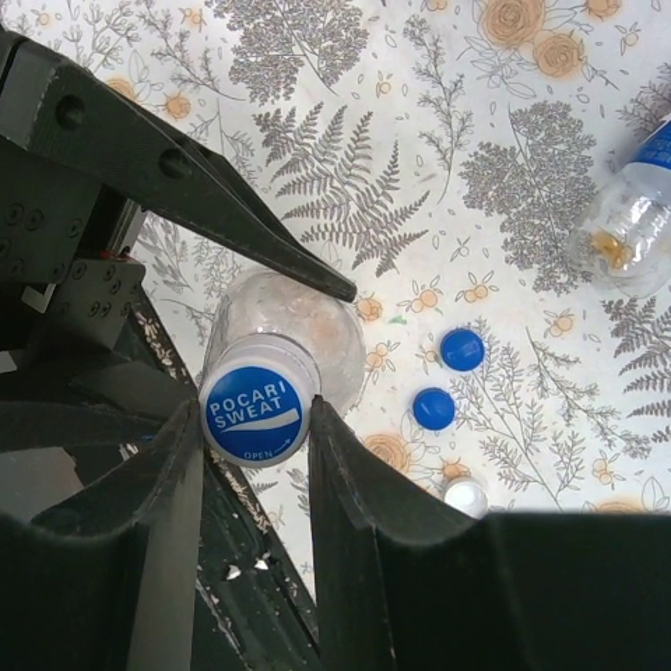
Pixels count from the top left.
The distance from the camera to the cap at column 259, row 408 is 13.8 cm.
